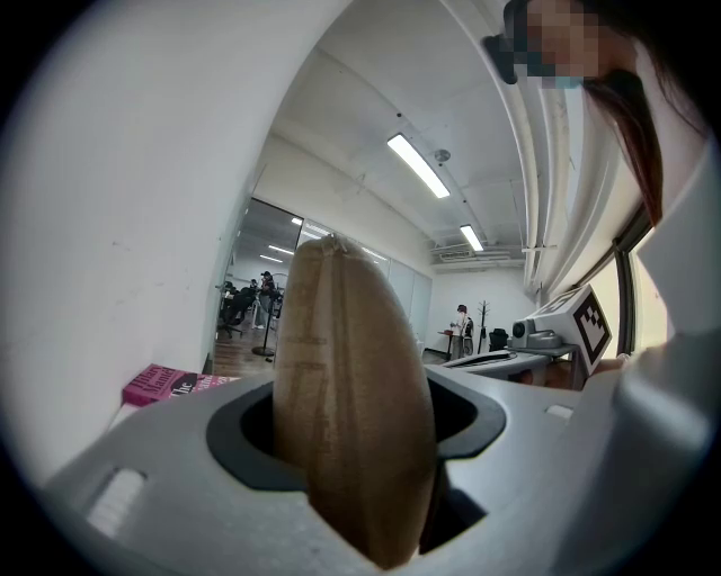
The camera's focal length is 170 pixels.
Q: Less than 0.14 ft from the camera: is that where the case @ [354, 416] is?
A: No
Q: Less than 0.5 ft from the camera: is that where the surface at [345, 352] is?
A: Yes
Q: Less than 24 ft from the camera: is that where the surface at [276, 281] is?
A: Yes
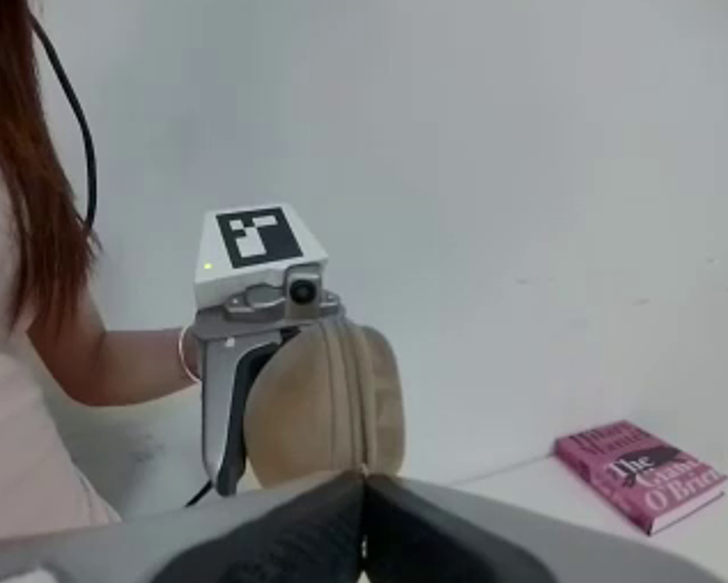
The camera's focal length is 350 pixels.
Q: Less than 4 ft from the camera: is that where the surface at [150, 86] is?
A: Yes
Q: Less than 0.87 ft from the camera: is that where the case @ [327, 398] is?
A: Yes
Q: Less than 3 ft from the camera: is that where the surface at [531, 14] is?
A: Yes
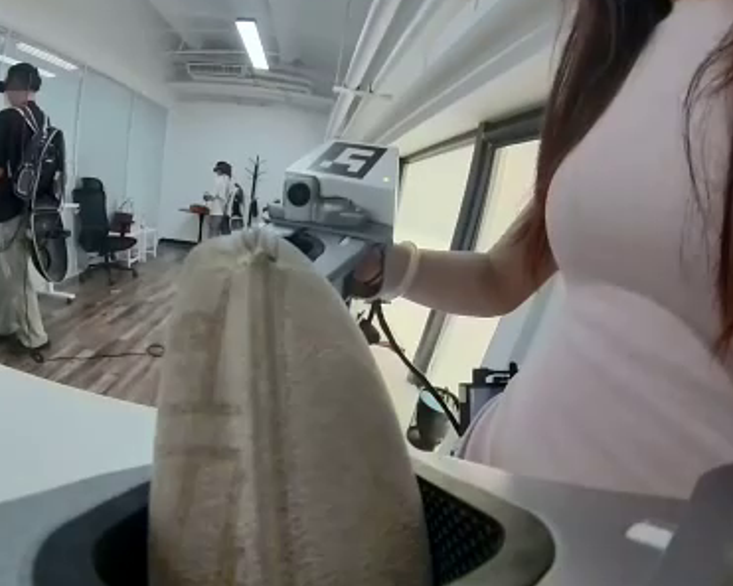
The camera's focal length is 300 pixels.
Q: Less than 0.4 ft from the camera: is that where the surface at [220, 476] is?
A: Yes
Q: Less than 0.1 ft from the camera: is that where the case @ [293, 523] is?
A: No
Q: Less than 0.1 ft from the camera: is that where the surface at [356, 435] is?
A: No
